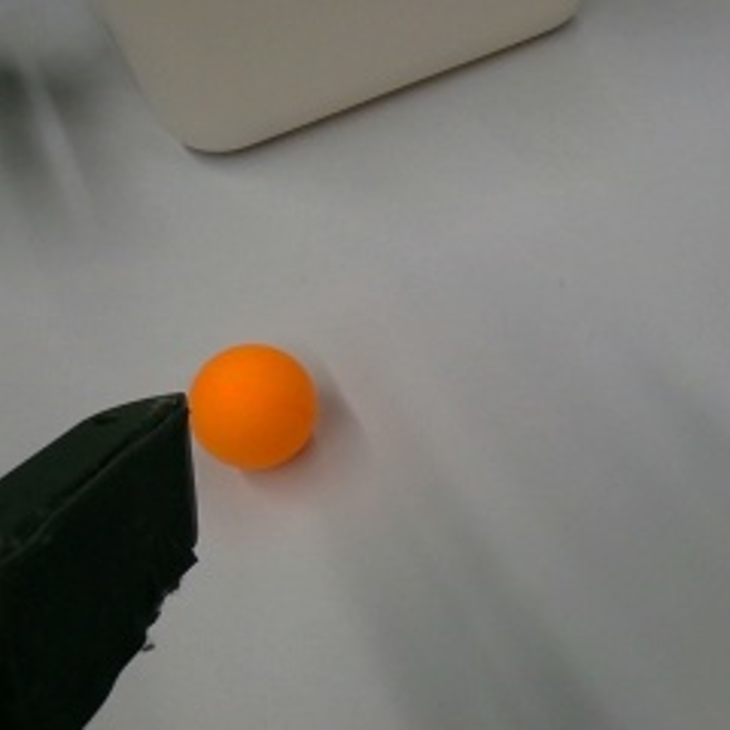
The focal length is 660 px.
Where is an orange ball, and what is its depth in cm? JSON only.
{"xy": [250, 387], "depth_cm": 20.1}
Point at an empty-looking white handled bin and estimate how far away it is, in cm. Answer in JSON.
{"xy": [250, 68], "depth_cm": 28.4}
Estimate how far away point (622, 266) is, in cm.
26.5
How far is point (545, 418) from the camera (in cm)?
22.6
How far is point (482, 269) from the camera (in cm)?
26.8
